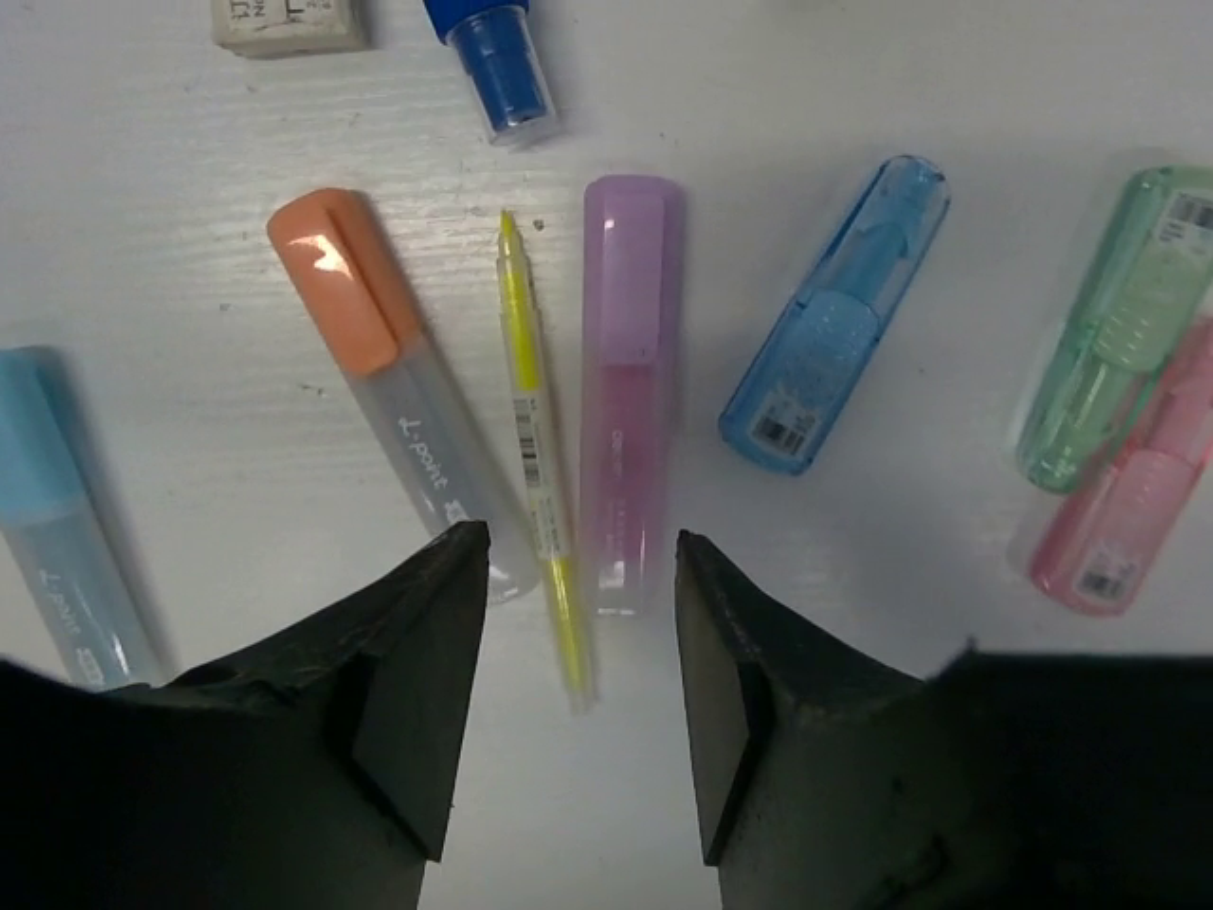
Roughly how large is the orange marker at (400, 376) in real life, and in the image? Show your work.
True size ≈ 12.1 cm
Edge pixels: (305, 195), (515, 596)
Apparent size = √((515 − 305)² + (596 − 195)²) = 453 px
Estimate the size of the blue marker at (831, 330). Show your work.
True size ≈ 8.3 cm
Edge pixels: (753, 462), (930, 166)
Apparent size = √((930 − 753)² + (462 − 166)²) = 345 px
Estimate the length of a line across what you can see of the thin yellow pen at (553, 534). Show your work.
True size ≈ 14.6 cm
Edge pixels: (502, 213), (581, 709)
Apparent size = √((581 − 502)² + (709 − 213)²) = 502 px
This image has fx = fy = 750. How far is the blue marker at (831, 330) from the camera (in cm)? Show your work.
Depth = focal length × true size ÷ apparent size = 750 × 8.3 ÷ 345 = 18.0 cm
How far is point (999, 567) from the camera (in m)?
0.216
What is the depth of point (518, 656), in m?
0.225
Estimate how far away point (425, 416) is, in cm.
19.7
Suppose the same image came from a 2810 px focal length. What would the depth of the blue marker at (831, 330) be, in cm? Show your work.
Depth = focal length × true size ÷ apparent size = 2810 × 8.3 ÷ 345 = 67.6 cm
